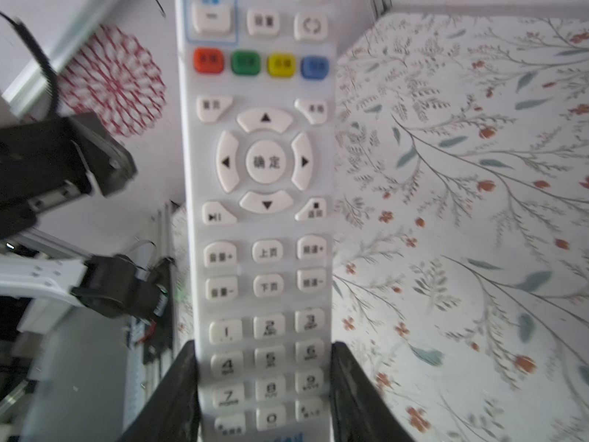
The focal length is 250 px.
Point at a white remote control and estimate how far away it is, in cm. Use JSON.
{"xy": [255, 48], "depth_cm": 7.1}
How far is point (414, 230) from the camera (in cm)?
29.5
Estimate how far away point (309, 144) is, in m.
0.076
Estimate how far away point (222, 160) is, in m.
0.072
